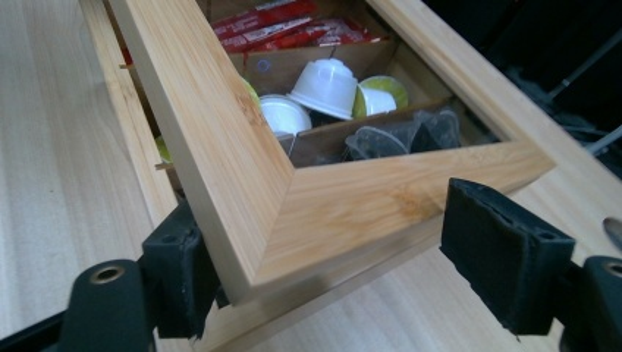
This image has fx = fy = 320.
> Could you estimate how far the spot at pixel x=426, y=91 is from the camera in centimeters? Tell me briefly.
Around 25.4 centimetres.
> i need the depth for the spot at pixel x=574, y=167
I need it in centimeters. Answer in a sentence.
The camera is 36.3 centimetres from the spot at pixel x=574, y=167.
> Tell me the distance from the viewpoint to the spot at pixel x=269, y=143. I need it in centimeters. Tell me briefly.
Approximately 8.9 centimetres.
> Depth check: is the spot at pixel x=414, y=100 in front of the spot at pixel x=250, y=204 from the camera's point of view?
No.
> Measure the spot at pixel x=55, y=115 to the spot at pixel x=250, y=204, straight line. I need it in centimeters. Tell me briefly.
Somewhere around 22.9 centimetres.
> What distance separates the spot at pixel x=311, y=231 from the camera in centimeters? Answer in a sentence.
Its depth is about 7.8 centimetres.
